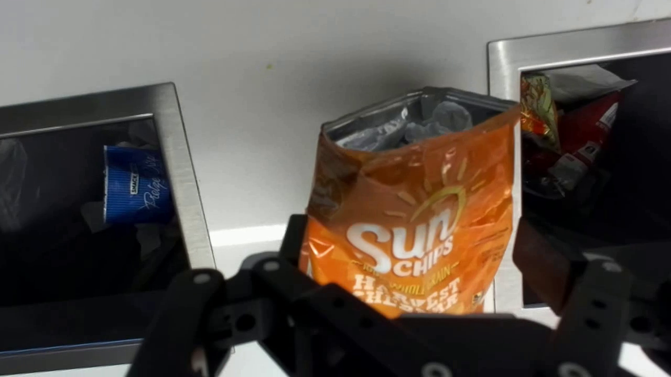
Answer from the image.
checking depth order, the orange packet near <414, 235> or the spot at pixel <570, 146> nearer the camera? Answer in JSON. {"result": "orange packet near <414, 235>"}
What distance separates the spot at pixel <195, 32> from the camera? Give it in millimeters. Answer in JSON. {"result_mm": 223}
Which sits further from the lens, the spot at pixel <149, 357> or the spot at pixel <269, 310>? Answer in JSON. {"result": "spot at pixel <269, 310>"}
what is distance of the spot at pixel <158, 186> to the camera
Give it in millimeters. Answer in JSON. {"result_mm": 483}
